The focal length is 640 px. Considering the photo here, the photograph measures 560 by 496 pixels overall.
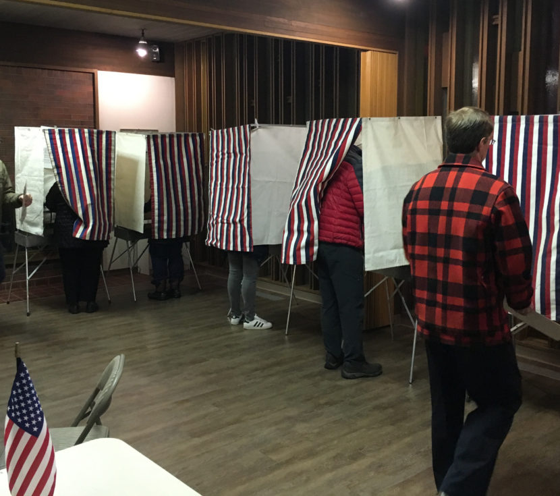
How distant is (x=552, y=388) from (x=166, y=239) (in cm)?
358

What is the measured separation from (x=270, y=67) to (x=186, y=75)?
1.59 m

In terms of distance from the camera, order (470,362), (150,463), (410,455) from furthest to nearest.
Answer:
(410,455) → (470,362) → (150,463)

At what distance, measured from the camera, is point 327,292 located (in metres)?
4.02

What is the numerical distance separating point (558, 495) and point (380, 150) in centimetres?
210

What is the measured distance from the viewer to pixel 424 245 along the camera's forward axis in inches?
88.9

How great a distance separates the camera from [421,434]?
3.16m

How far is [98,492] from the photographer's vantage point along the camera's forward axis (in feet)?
4.78

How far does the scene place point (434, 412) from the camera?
7.84ft

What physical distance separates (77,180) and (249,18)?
214 centimetres

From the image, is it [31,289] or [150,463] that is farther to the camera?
[31,289]

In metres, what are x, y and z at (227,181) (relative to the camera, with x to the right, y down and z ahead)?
(-0.41, -0.52, 5.04)

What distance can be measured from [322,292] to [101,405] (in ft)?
7.30

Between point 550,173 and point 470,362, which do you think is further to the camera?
point 550,173

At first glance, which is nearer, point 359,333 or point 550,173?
point 550,173

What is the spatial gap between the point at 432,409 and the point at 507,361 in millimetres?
383

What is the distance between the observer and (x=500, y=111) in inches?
163

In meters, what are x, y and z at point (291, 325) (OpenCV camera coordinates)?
(0.09, 0.64, 5.22)

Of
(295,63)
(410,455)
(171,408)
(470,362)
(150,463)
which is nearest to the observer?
(150,463)

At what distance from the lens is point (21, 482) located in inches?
50.6

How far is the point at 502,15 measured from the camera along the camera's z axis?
411cm

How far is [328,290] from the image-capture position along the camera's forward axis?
13.2 ft

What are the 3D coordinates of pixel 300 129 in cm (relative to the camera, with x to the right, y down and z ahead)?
(16, -90, 480)
